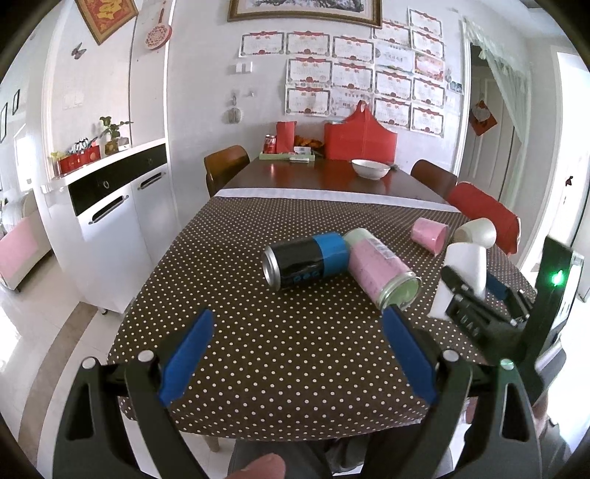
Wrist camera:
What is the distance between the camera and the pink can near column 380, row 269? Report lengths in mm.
approx. 276 mm

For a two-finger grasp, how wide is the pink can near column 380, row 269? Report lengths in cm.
approx. 6.5 cm

